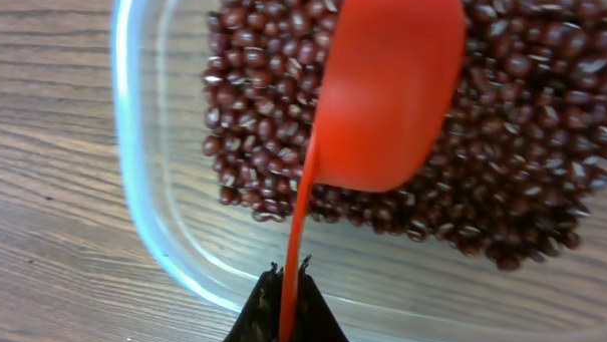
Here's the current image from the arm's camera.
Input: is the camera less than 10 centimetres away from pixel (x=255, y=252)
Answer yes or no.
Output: no
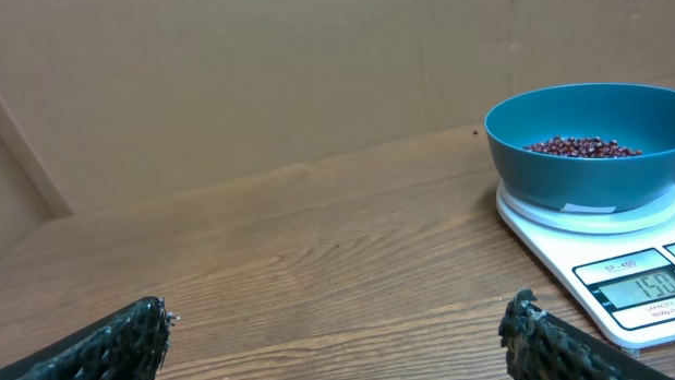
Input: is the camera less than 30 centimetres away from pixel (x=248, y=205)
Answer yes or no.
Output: no
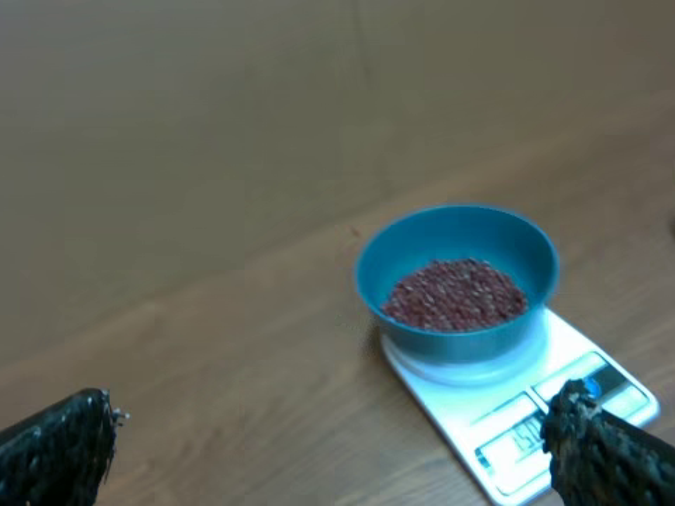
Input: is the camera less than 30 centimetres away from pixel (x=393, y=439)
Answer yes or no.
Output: no
